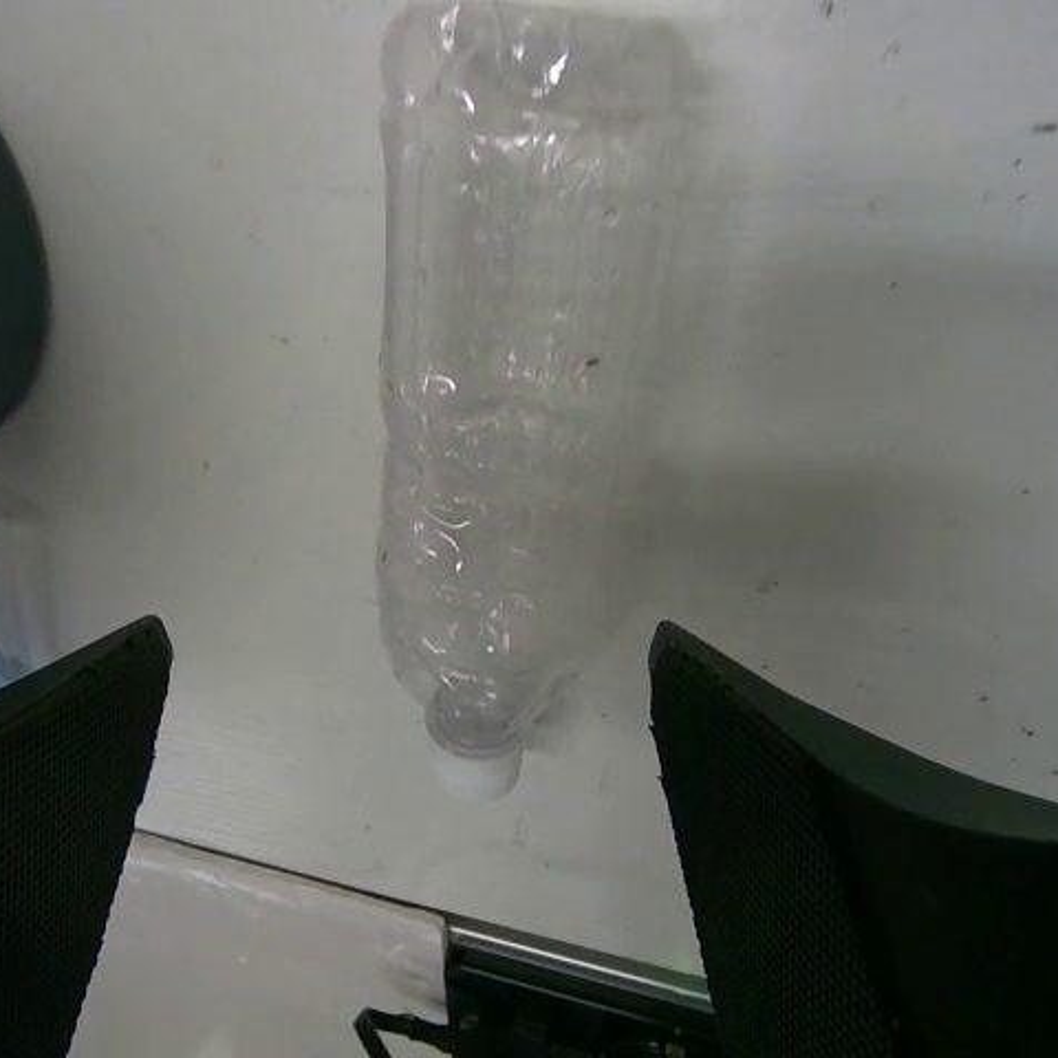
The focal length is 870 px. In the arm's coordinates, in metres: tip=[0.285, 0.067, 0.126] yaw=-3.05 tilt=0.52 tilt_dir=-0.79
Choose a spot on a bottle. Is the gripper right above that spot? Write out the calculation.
Bottle: pixel (527, 122)
Where the gripper would land: (565, 418)
Gap right in the picture: about -0.015 m
Gap up in the picture: about 0.077 m
Picture right, in the arm's axes = (cos(yaw), sin(yaw)) = (cos(-3.05), sin(-3.05)) = (-0.996, -0.091)
Picture up, in the arm's axes = (-sin(yaw), cos(yaw)) = (0.091, -0.996)
Move = gap right * picture right + gap up * picture up = -0.015 * (-0.996, -0.091) + 0.077 * (0.091, -0.996) = (0.022, -0.075) m
New position = tip + move = (0.285, 0.067) + (0.022, -0.075) = (0.307, -0.008) m
Length of the move = sqrt(0.022^2 + (-0.075)^2) = 0.078 m
Lined up (within 0.02 m)? 0.078 >= 0.02, so no
